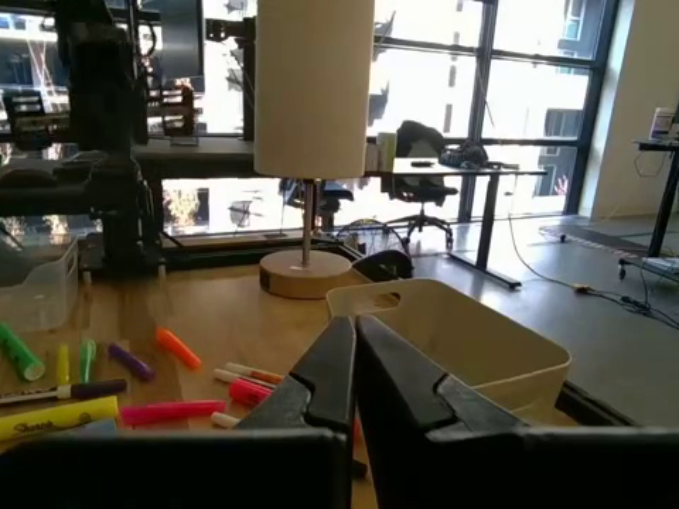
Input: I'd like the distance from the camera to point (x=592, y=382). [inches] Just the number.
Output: 79.9
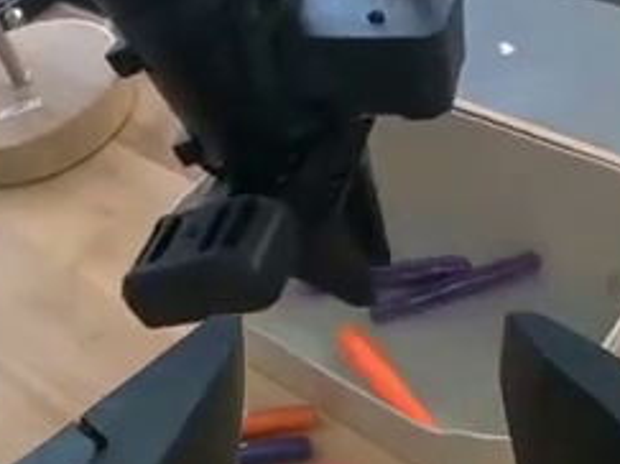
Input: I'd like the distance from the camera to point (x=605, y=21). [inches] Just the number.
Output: 75.6
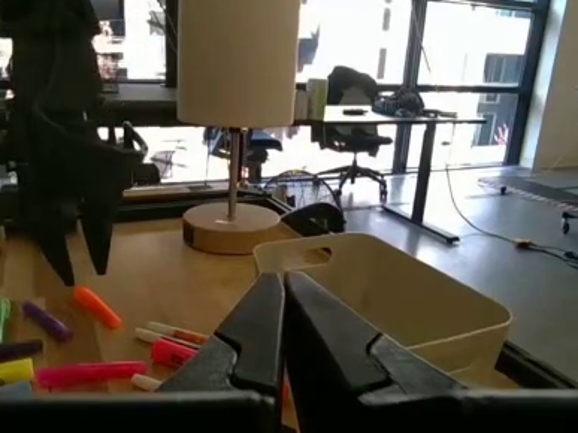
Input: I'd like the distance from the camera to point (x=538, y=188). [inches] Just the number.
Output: 162.7
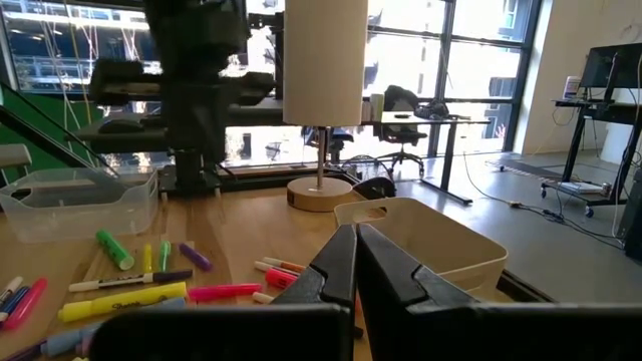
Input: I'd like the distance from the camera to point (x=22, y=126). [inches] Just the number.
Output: 22.6
